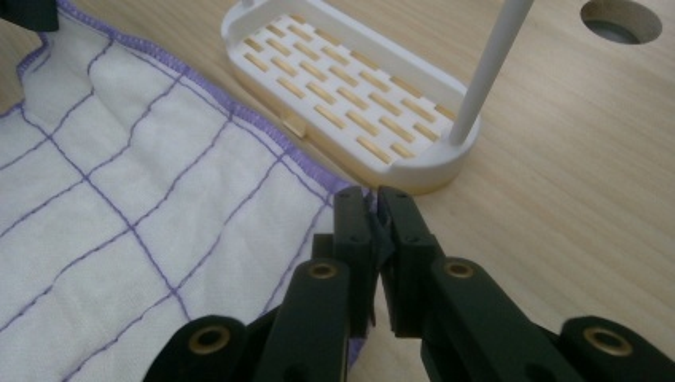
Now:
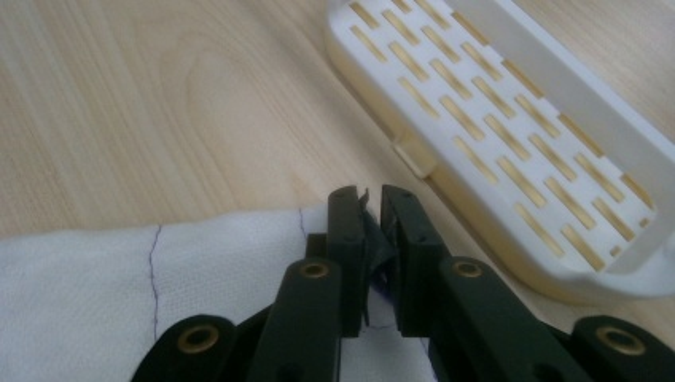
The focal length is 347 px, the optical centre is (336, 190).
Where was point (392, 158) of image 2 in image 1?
[283, 130]
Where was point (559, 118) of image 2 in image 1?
[390, 79]
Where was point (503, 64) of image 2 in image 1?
[351, 54]
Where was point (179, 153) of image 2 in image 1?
[142, 155]
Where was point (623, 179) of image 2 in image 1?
[436, 108]
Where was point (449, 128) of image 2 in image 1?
[312, 100]
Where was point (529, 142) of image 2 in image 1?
[368, 98]
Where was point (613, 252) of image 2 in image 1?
[426, 150]
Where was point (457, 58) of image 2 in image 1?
[318, 57]
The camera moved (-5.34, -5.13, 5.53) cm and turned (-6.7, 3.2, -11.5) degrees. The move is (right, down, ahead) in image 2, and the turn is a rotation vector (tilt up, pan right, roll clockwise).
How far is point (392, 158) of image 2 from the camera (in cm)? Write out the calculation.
Match in image 1: (283, 130)
Lens distortion: small
Corrected for the turn = (283, 130) rotated by (6.7, -3.2, 11.5) degrees = (279, 75)
Shift in x = 279 - 392 = -113 px
Pixels from centre = 279 - 336 = -57 px
Depth = (focal length * move right - pixels from centre * move ahead) / shift = (347 * (-5.34) - (-57) * 5.53) / (-113) = (-1852.98 - (-315.21)) / (-113) = -1537.77 / (-113) = 13.6 cm
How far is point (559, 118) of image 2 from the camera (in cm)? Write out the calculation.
Match in image 1: (390, 79)
Lens distortion: small
Corrected for the turn = (390, 79) rotated by (6.7, -3.2, 11.5) degrees = (398, 46)
Shift in x = 398 - 559 = -161 px
Pixels from centre = 398 - 336 = 62 px
Depth = (focal length * move right - pixels from centre * move ahead) / shift = (347 * (-5.34) - 62 * 5.53) / (-161) = (-1852.98 - 342.86) / (-161) = -2195.84 / (-161) = 13.6 cm
